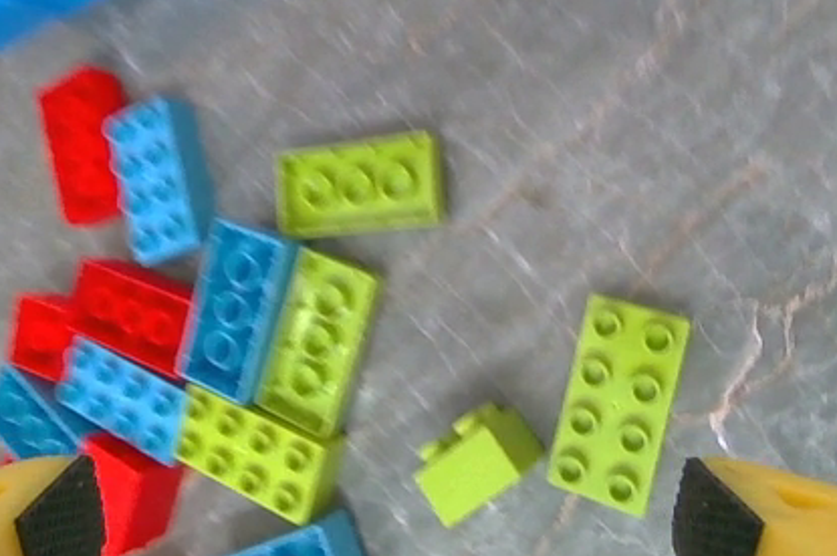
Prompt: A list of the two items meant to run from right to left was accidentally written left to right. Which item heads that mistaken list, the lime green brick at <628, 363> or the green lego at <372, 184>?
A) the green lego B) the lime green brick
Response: A

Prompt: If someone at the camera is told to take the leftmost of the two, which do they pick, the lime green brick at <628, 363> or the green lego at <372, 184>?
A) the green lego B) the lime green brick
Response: A

